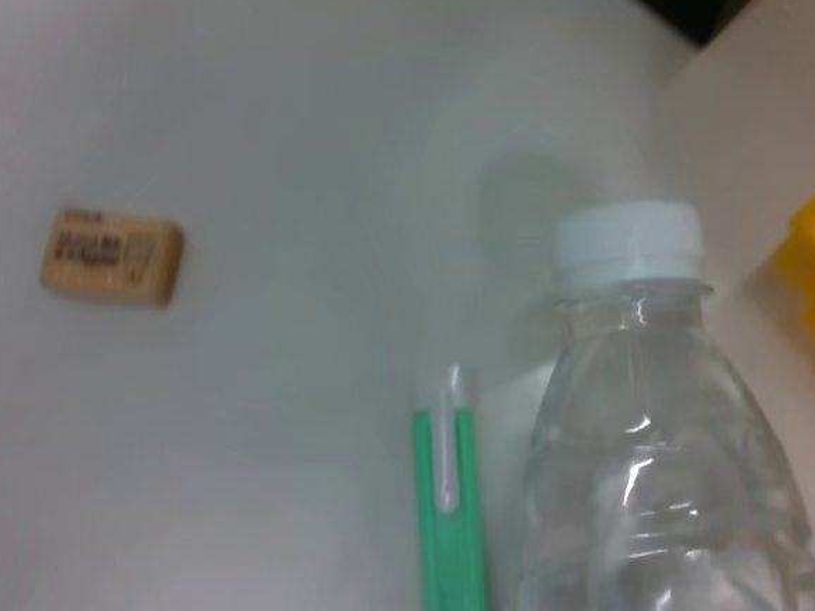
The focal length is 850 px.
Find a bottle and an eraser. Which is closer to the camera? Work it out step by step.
Bottle: at (664, 499), depth ≈ 17.9 cm
Eraser: at (111, 257), depth ≈ 22.8 cm
Depths: 17.9 < 22.8
Answer: bottle
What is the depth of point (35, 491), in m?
0.222
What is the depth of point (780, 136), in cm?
24.0
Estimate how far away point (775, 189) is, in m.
0.236
